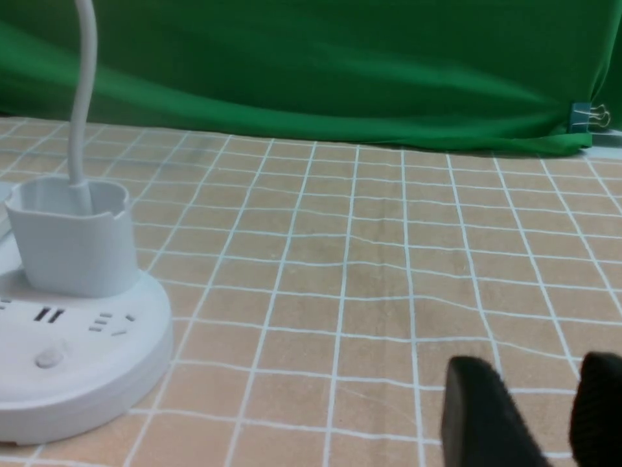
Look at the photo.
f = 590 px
Along the depth axis, the point at (48, 127) lies beyond the point at (207, 404) by 12.6 inches.
Along the depth axis, the point at (338, 133) lies beyond the point at (35, 316) by 11.3 inches.
From where the picture was taken, the point at (204, 324) is about 14.9 inches away.
